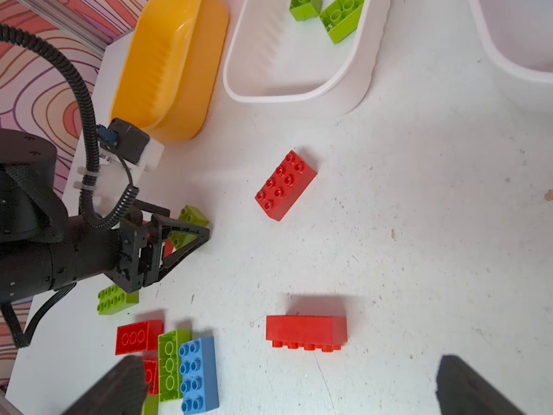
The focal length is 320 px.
Should I advise someone starting from the studs-up blue brick @ (196, 351) to search to the right in the image for the red lego @ (293, 175)?
Yes
After swapping the positions of the lime green lego @ (171, 340) and the red lego @ (293, 175) in an editor, which side of the red lego @ (293, 175) is the lime green lego @ (171, 340) on, left or right?
Right
